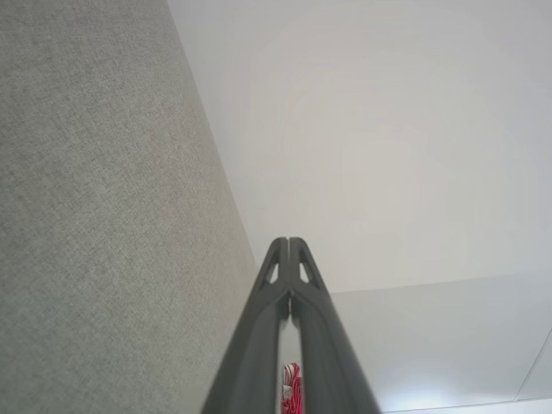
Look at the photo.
what is distance of the point at column 14, row 311 to the camera
1) 25.8 centimetres
2) 13.6 centimetres
2)

Camera distance of the point at column 103, row 47?
1) 21.1 centimetres
2) 5.3 centimetres
3) 10.6 centimetres
1)

Where along the depth axis is the point at column 90, row 41, counting from the camera?
1) 41.0 centimetres
2) 19.8 centimetres
2)

Is distance camera to the point at column 102, row 263 smaller than 8 centimetres?
1) No
2) Yes
1)

Which one is closer up, the point at column 202, row 239 or the point at column 36, row 301?
1) the point at column 36, row 301
2) the point at column 202, row 239
1)

Next, the distance between the point at column 90, row 41 and the point at column 14, row 311.
1) 9.0 centimetres
2) 35.7 centimetres
3) 71.2 centimetres
4) 17.9 centimetres
4)

Tell me the distance from the viewpoint to the point at column 492, row 67.
1) 23.5 centimetres
2) 13.2 centimetres
3) 41.9 centimetres
4) 74.7 centimetres
3)

